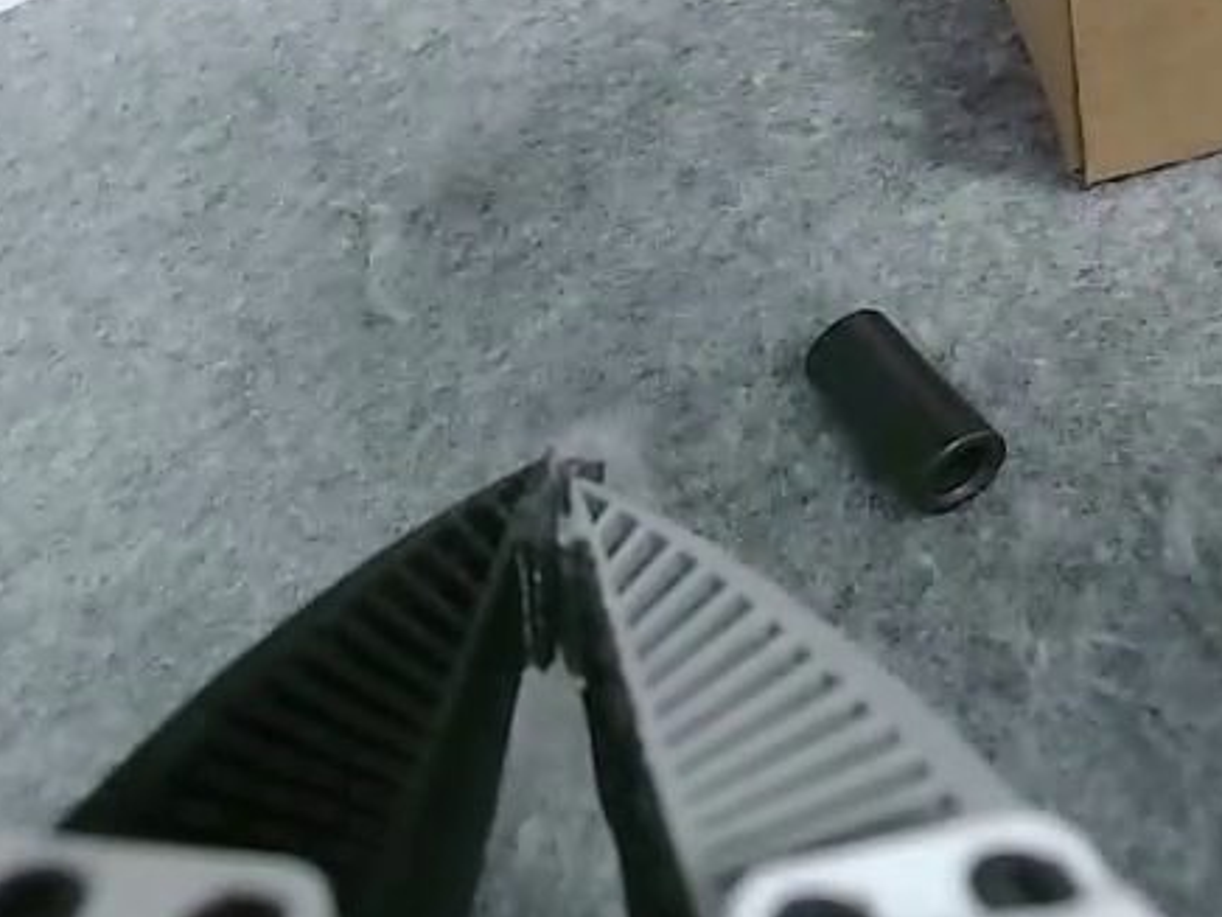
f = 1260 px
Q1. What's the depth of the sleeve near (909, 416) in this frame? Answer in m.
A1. 0.203 metres

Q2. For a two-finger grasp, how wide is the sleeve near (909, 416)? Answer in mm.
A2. 19 millimetres

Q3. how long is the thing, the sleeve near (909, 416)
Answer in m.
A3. 0.037 metres

